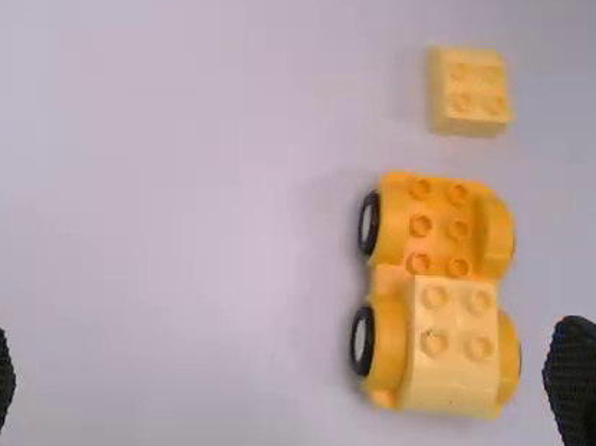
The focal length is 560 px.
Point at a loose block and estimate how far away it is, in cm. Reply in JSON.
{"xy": [470, 93], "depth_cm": 26.2}
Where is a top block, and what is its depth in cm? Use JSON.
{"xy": [451, 375], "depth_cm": 19.3}
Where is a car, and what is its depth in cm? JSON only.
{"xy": [422, 224], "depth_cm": 22.9}
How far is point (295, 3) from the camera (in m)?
0.302
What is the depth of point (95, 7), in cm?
28.9
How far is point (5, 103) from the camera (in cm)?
26.2
